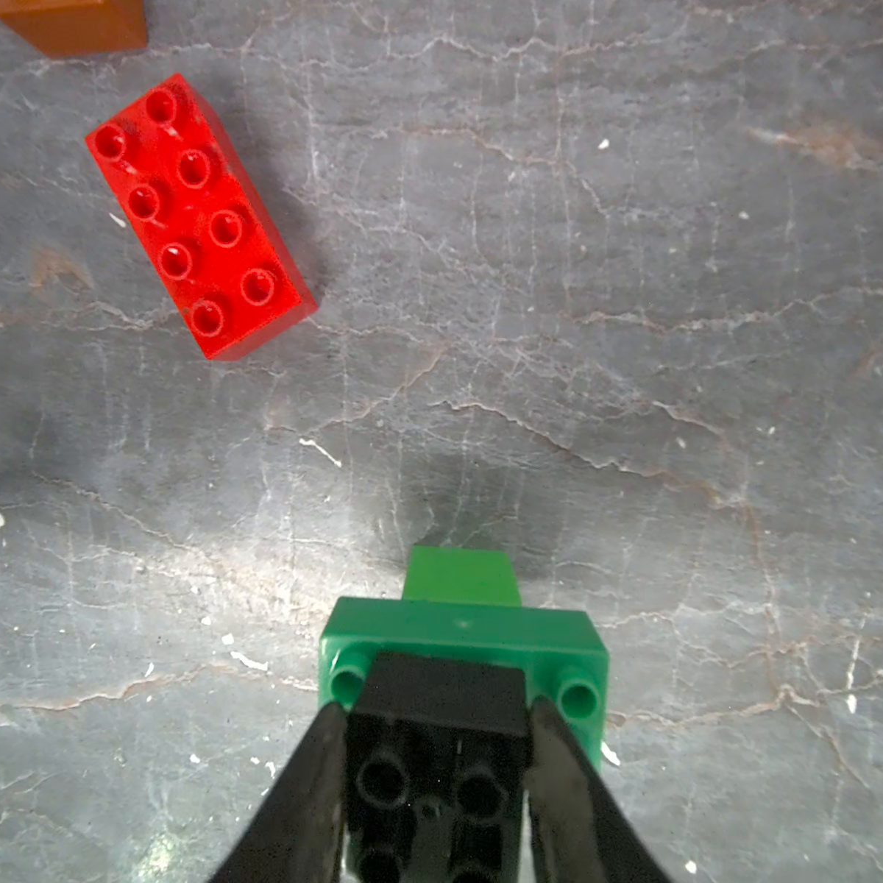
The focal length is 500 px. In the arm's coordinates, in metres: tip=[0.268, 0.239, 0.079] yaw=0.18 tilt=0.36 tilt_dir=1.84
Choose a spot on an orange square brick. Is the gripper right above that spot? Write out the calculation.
Orange square brick: at (110, 32)
Going straight down, the gripper lands at: (440, 721)
Error right in the picture ≈ -0.096 m
Error up in the picture ≈ 0.153 m
Picture right, in the arm's axes = (cos(yaw), sin(yaw)) = (cos(0.18), sin(0.18)) = (0.984, 0.179)
Picture up, in the arm's axes = (-sin(yaw), cos(yaw)) = (-0.179, 0.984)
Move = error right × picture right + error up × picture up = -0.096 × (0.984, 0.179) + 0.153 × (-0.179, 0.984) = (-0.122, 0.133) m
Target = tip + move = (0.268, 0.239) + (-0.122, 0.133) = (0.146, 0.372) m
Length of the move = √((-0.122)² + 0.133²) = 0.180 m
Lined up (within 0.02 m)? 0.180 ≥ 0.02, so no
